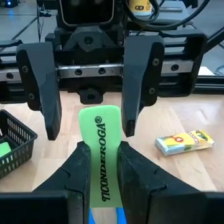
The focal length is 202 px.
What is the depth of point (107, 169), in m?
0.10
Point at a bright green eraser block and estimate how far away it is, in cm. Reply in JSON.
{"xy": [101, 130], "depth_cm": 10.2}
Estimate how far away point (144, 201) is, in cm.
6.5
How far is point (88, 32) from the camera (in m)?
0.16
